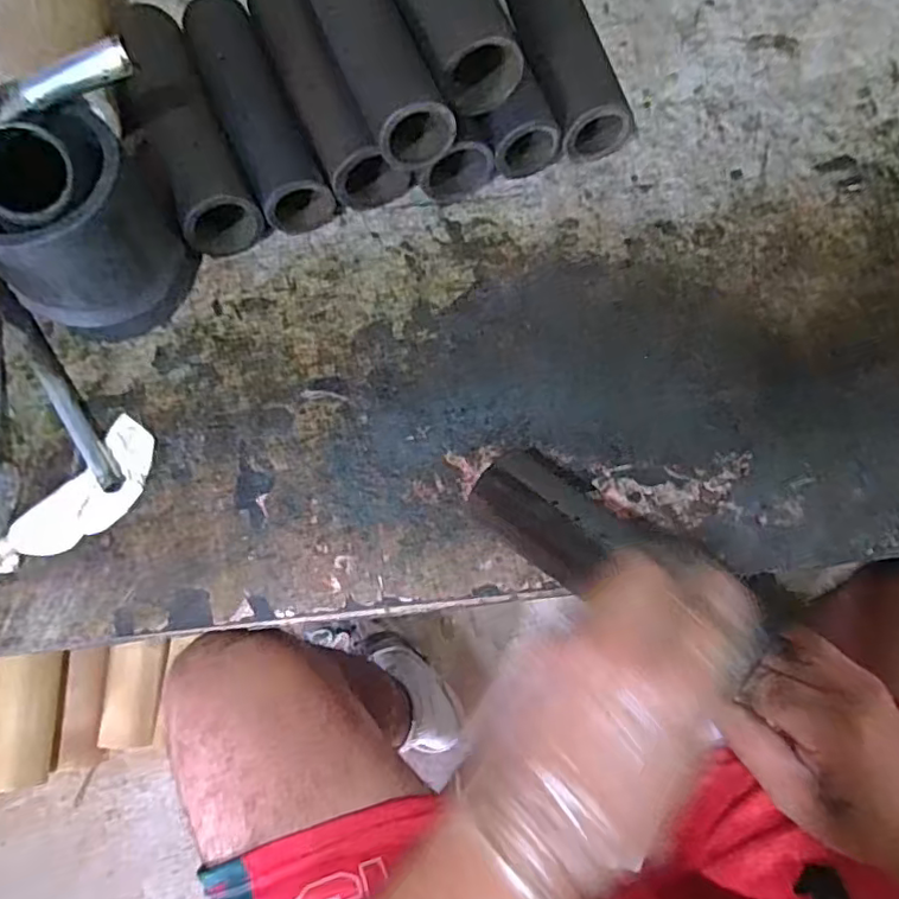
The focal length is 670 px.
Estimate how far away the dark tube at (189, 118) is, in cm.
47.1
